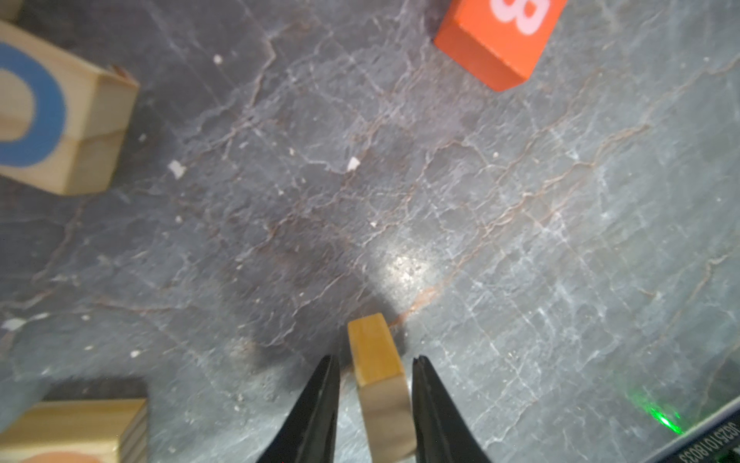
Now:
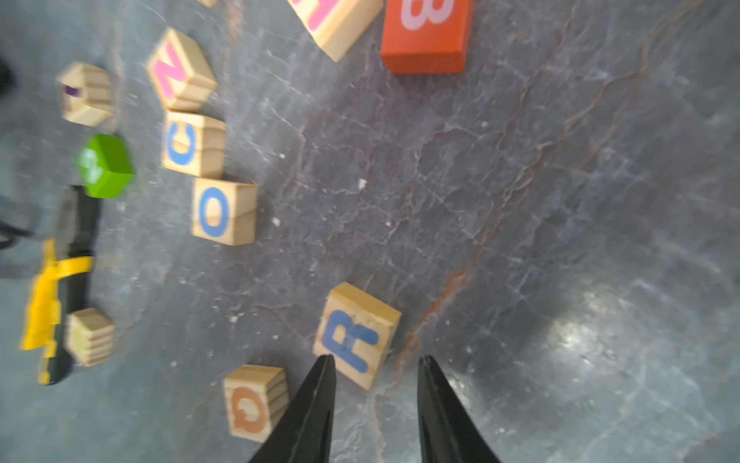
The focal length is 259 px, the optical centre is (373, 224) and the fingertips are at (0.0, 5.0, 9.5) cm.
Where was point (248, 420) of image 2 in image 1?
out of view
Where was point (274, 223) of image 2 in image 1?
[172, 171]
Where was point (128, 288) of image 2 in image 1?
out of view
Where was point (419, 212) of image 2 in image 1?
[411, 220]
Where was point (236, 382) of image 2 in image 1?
[33, 448]
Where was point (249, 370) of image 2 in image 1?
[62, 414]
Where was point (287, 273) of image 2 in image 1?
[184, 257]
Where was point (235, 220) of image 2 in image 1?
[80, 146]
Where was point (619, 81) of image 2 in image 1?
[580, 166]
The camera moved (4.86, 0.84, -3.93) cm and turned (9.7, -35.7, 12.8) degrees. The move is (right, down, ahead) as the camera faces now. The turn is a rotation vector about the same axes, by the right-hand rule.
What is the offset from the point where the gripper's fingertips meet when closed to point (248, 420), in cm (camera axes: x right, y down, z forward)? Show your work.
Same point in image 1: out of view, so can't triangulate
Estimated depth: about 13.3 cm
Right of the camera: about -6.4 cm
Down from the camera: about 9.4 cm
From the fingertips = (right, down, depth) - fingertips = (-6.4, 9.4, 13.3) - (0.0, 5.0, 9.5) = (-6.4, 4.4, 3.8) cm
Between the fingers? no
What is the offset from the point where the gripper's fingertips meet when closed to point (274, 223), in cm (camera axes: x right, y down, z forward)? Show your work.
Same point in image 1: (172, 171)
Lens distortion: small
With the camera's turn undone = (172, 171) rotated by (-9.7, 35.7, -12.8) degrees = (363, 243)
Disparity in x = 363 - 274 = 89 px
Pixels from centre = 363 - 373 = -10 px
Depth = (focal length * move right - pixels from centre * move ahead) / disparity = (259 * 4.86 - (-10) * (-3.93)) / 89 = (1258.74 - 39.3) / 89 = 1219.44 / 89 = 13.7 cm
Right of the camera = (x - centre x) * depth / focal length = (274 - 373) * 13.7 / 259 = -5.2 cm
Down from the camera = (y - centre y) * depth / focal length = (223 - 224) * 13.7 / 259 = -0.1 cm
From the fingertips = (right, down, depth) - fingertips = (-5.2, -0.1, 13.7) - (0.0, 5.0, 9.5) = (-5.2, -5.1, 4.2) cm
Between the fingers? no
